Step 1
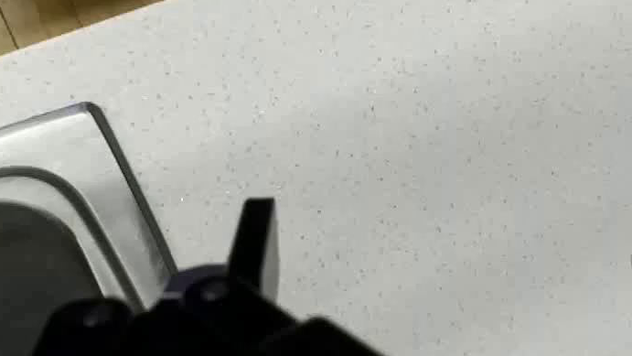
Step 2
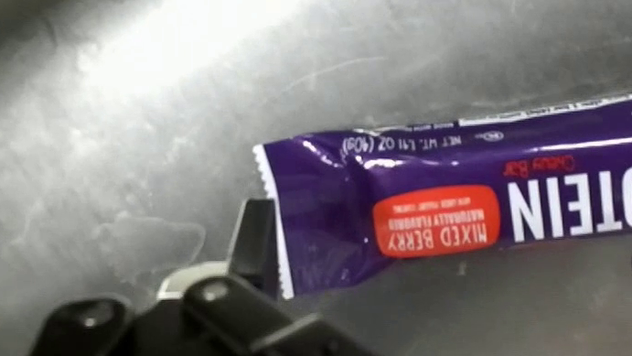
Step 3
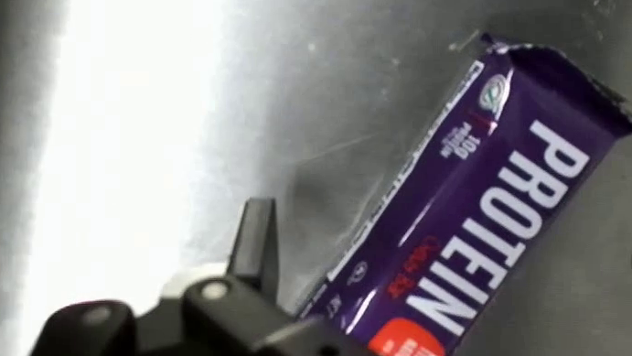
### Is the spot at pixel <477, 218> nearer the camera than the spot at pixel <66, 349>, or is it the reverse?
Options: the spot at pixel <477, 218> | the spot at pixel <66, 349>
the spot at pixel <66, 349>

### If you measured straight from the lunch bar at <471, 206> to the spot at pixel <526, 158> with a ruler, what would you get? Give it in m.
0.018 m

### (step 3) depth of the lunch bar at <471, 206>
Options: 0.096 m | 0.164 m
0.164 m

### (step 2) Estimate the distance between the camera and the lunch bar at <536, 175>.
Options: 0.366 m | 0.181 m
0.181 m

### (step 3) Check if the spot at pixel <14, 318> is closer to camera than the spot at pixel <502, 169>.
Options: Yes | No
No

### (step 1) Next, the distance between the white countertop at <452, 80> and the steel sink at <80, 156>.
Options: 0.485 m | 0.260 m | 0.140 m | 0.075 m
0.260 m

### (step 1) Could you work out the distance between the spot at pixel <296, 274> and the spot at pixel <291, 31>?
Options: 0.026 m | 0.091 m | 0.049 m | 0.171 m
0.171 m

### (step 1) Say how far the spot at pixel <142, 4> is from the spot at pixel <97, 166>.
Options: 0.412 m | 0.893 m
0.893 m

